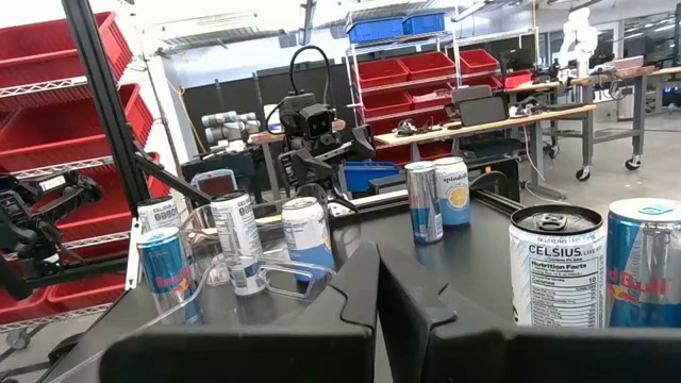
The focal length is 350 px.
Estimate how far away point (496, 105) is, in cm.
300.8
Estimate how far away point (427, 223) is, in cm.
59.7
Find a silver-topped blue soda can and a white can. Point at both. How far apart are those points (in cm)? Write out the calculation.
Silver-topped blue soda can: pixel (424, 203), depth ~ 58.9 cm
White can: pixel (450, 166), depth ~ 62.7 cm
Difference in the image plane ~ 8.8 cm
Depth difference = 62.7 - 58.9 = 3.8 cm
Total distance = sqrt(difference in the image plane**2 + depth difference**2) = sqrt(8.8**2 + 3.8**2) = 9.6 cm
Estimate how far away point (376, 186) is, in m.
2.52
